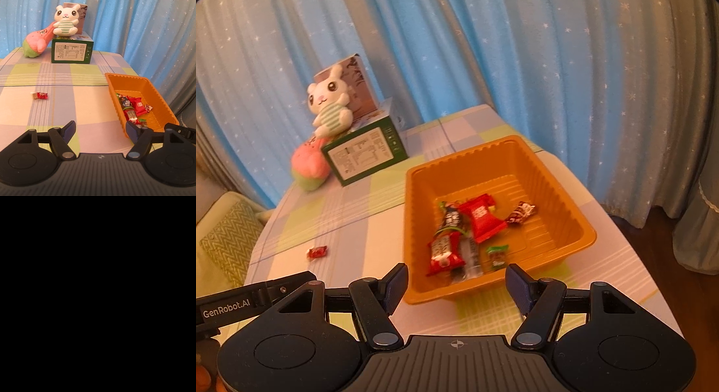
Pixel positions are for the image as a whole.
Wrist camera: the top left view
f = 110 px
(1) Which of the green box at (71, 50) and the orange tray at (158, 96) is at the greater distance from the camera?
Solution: The green box.
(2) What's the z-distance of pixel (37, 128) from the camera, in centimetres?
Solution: 27.2 cm.
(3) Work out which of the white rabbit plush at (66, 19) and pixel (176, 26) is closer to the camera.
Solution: The white rabbit plush at (66, 19).
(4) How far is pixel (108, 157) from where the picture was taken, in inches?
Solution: 2.3 in.
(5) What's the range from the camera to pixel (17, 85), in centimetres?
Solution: 35.9 cm.
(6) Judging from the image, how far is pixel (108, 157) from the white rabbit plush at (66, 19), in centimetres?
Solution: 56.0 cm.
